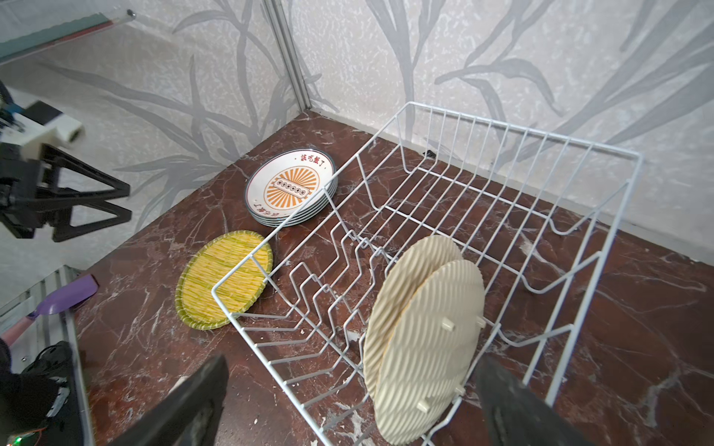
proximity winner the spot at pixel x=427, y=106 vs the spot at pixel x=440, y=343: the spot at pixel x=440, y=343
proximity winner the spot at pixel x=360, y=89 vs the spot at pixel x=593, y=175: the spot at pixel x=593, y=175
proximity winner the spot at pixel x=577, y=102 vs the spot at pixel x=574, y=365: the spot at pixel x=574, y=365
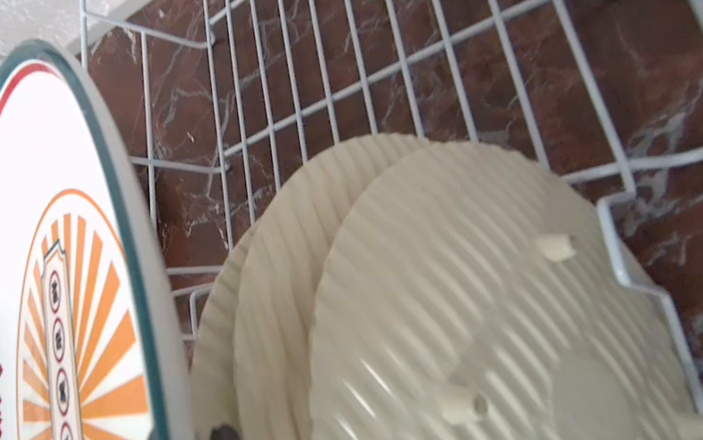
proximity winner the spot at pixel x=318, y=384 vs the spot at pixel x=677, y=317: the spot at pixel x=318, y=384
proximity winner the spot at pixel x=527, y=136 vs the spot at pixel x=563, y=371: the spot at pixel x=563, y=371
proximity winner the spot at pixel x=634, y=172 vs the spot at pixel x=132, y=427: the spot at pixel x=132, y=427
